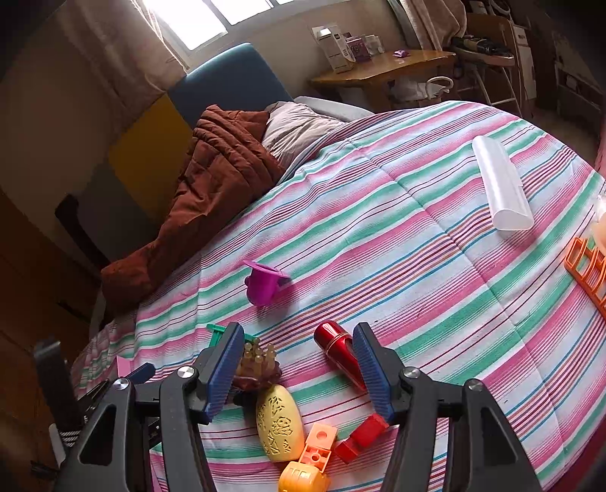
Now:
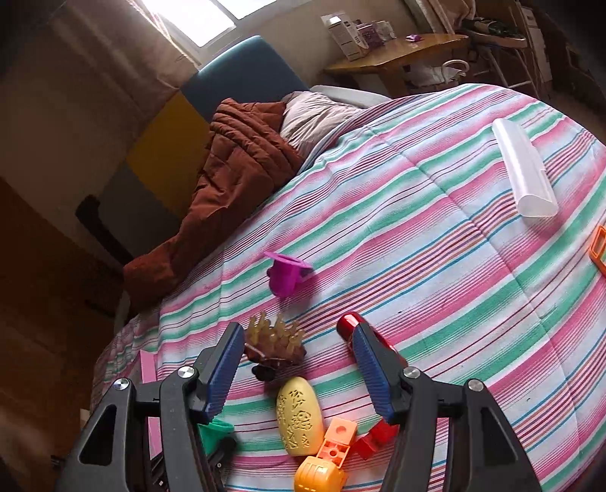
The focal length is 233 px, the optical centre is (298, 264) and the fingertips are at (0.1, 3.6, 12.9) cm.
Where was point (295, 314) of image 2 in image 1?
[271, 323]
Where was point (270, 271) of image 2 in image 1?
[248, 280]
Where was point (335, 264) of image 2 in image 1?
[312, 274]
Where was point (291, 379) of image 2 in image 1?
[269, 386]
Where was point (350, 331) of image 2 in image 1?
[328, 339]
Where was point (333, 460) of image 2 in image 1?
[315, 465]
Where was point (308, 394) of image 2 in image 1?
[288, 401]
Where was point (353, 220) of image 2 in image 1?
[331, 231]
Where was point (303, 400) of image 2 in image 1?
[283, 407]
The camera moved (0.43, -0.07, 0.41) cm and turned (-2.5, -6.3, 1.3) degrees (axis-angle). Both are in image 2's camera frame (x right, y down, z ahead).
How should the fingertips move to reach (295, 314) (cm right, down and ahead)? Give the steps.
In image 1: (271, 323)
Lens distortion: small
With the camera's turn undone = (271, 323) rotated by (2.5, 6.3, -1.3) degrees = (298, 312)
Parallax in x = 298 − 295 = 3 px, too small to triangulate
Depth ≈ 24.9 cm
Right of the camera ≈ -0.3 cm
Down from the camera ≈ 5.5 cm
Offset = (right, down, depth) − fingertips = (-0.3, 5.5, 24.9) − (0.1, 3.6, 12.9) = (-0.4, 1.9, 12.0) cm
Between the fingers? no
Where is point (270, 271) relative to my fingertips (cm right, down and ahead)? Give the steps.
In image 1: (248, 280)
Lens distortion: small
With the camera's turn undone = (248, 280) rotated by (2.5, 6.3, -1.3) degrees = (275, 270)
Parallax in x = 275 − 270 = 5 px, too small to triangulate
Depth ≈ 26.0 cm
Right of the camera ≈ -3.0 cm
Down from the camera ≈ 0.9 cm
Offset = (right, down, depth) − fingertips = (-3.0, 0.9, 26.0) − (0.1, 3.6, 12.9) = (-3.1, -2.7, 13.1) cm
Between the fingers? no
